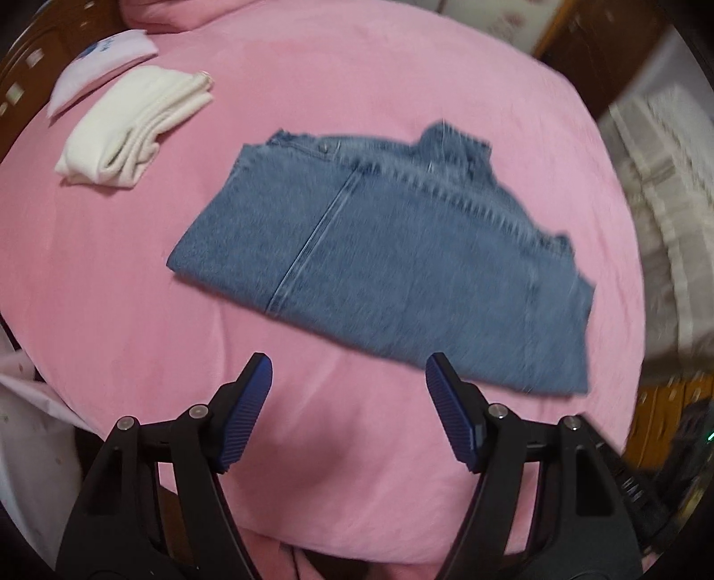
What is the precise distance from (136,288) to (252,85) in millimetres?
476

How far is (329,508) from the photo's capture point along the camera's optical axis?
246 mm

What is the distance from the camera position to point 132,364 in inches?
10.58

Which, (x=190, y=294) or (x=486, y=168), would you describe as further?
(x=486, y=168)

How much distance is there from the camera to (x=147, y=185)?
34.9 centimetres

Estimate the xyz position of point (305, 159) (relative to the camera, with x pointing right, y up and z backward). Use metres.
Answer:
(-0.077, 0.192, -0.388)

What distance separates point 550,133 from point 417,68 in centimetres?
42.6

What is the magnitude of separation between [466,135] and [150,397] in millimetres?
673

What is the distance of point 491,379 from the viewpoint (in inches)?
12.59

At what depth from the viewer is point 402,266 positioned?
0.354m

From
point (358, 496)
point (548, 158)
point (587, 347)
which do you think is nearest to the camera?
point (358, 496)

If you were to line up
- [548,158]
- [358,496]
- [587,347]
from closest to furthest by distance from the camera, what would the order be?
[358,496], [587,347], [548,158]

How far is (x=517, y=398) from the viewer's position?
0.322 metres

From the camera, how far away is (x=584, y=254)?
0.434 meters

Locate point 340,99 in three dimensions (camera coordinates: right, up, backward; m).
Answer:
(-0.031, 0.370, -0.458)

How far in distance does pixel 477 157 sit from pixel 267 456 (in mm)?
566

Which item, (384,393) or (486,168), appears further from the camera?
(486,168)

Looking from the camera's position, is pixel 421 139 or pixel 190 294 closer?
pixel 190 294

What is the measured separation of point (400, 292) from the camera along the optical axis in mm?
342

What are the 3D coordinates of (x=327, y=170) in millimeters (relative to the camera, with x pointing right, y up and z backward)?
(-42, 170, -385)

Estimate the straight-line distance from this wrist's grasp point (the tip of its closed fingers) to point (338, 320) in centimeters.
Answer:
19.2

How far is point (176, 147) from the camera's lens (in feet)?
1.241

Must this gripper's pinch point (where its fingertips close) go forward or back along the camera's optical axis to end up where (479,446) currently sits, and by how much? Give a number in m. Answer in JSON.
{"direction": "back", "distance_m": 0.067}

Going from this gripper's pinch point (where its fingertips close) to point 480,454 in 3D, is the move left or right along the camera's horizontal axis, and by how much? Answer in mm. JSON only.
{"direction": "right", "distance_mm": 36}

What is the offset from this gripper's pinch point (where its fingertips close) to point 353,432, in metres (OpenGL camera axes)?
(-0.003, -0.135, -0.153)

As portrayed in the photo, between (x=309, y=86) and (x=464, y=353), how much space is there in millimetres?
577

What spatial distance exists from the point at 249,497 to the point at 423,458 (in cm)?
22.0
